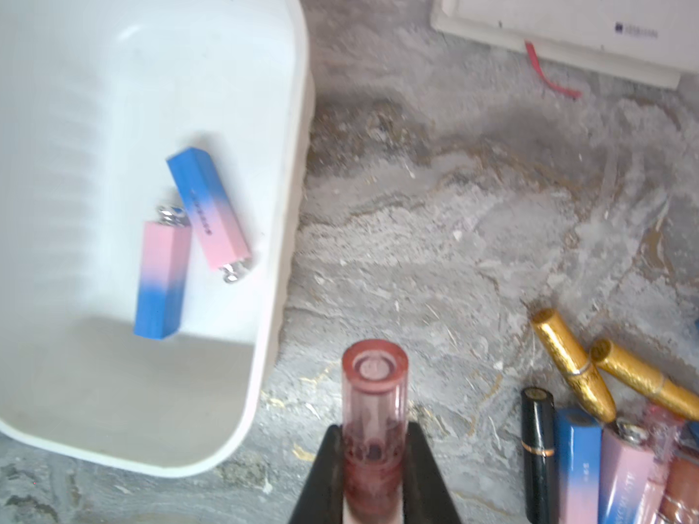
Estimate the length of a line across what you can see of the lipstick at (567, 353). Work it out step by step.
Real size: about 7.7 cm
Endpoints: (541, 311), (611, 422)
Size in the image = sqrt((611 - 541)^2 + (422 - 311)^2) = 131 px
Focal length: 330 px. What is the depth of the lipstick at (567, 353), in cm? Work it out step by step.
Depth = focal length * real size / size in the image = 330 * 7.7 / 131 = 19.4 cm
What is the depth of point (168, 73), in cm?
21.4
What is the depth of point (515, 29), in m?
0.188
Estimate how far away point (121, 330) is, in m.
0.219
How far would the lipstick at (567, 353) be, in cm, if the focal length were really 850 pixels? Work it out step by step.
Depth = focal length * real size / size in the image = 850 * 7.7 / 131 = 50.0 cm
